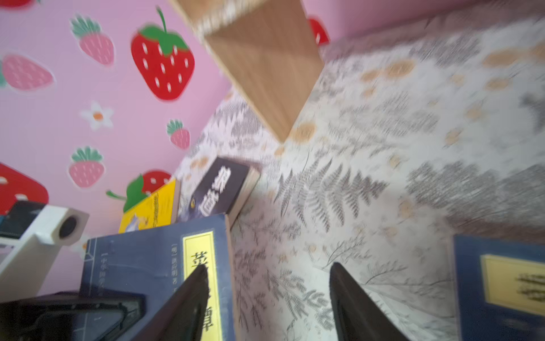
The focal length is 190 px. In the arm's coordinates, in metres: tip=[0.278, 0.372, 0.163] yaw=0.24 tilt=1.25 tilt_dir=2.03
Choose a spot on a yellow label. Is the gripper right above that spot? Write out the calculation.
Yellow label: pixel (199, 253)
Where the gripper would land: (348, 309)
Error right in the image ≈ -0.101 m
Error up in the image ≈ 0.038 m
Image right, in the arm's axes = (cos(yaw), sin(yaw)) = (cos(0.24), sin(0.24)) = (0.971, 0.238)
Image up, in the arm's axes = (-sin(yaw), cos(yaw)) = (-0.238, 0.971)
Move = error right × image right + error up × image up = -0.101 × (0.971, 0.238) + 0.038 × (-0.238, 0.971) = (-0.107, 0.013) m
Target = tip + move = (0.278, 0.372) + (-0.107, 0.013) = (0.171, 0.385) m
Distance to move = √((-0.107)² + 0.013²) = 0.108 m
Lined up (within 0.02 m)? 0.108 ≥ 0.02, so no
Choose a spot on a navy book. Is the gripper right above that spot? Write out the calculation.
Navy book: pixel (142, 262)
Where the gripper would land: (348, 309)
Error right in the image ≈ -0.148 m
Error up in the image ≈ 0.032 m
Image right, in the arm's axes = (cos(yaw), sin(yaw)) = (cos(0.24), sin(0.24)) = (0.971, 0.238)
Image up, in the arm's axes = (-sin(yaw), cos(yaw)) = (-0.238, 0.971)
Move = error right × image right + error up × image up = -0.148 × (0.971, 0.238) + 0.032 × (-0.238, 0.971) = (-0.151, -0.004) m
Target = tip + move = (0.278, 0.372) + (-0.151, -0.004) = (0.127, 0.368) m
Distance to move = √((-0.151)² + (-0.004)²) = 0.151 m
Lined up (within 0.02 m)? 0.151 ≥ 0.02, so no
